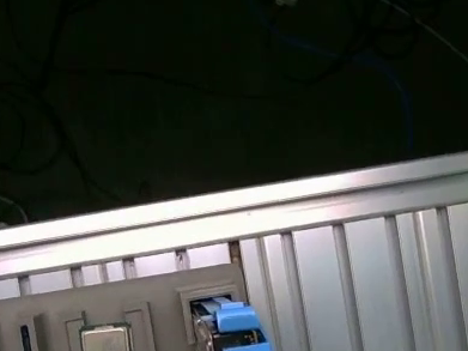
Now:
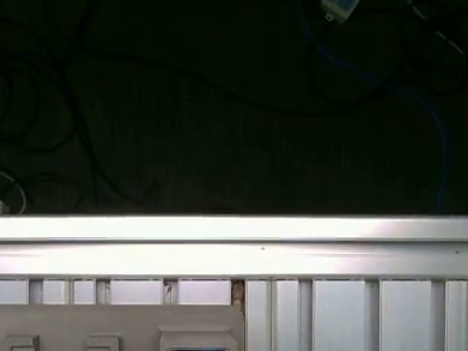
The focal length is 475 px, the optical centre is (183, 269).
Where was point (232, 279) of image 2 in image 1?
[229, 241]
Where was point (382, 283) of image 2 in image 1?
[345, 225]
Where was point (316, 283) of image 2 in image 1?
[294, 233]
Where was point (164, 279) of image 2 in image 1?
[176, 250]
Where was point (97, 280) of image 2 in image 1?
[123, 260]
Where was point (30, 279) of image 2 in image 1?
[71, 268]
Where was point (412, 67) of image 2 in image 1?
[364, 36]
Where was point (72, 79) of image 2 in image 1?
[51, 100]
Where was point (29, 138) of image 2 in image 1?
[20, 161]
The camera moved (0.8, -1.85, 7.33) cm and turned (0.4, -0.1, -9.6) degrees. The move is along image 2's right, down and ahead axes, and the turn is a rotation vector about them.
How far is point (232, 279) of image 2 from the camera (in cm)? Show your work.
Same point in image 1: (229, 241)
Lens distortion: small
Corrected for the turn = (229, 241) rotated by (-0.4, 0.1, 9.6) degrees = (234, 252)
Disparity in y = 252 - 279 = -27 px
Pixels from centre = 252 - 269 = -17 px
Depth = (focal length · move down - pixels from centre · move ahead) / disparity = (475 · (-1.85) - (-17) · 7.33) / (-27) = (-878.75 - (-124.61)) / (-27) = -754.14 / (-27) = 27.9 cm
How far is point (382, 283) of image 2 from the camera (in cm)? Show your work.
Same point in image 1: (345, 225)
Lens distortion: small
Corrected for the turn = (345, 225) rotated by (-0.4, 0.1, 9.6) degrees = (351, 256)
Disparity in x = 351 - 382 = -31 px
Pixels from centre = 351 - 183 = 168 px
Depth = (focal length · move right - pixels from centre · move ahead) / disparity = (475 · 0.8 - 168 · 7.33) / (-31) = (380 - 1231.44) / (-31) = -851.44 / (-31) = 27.5 cm
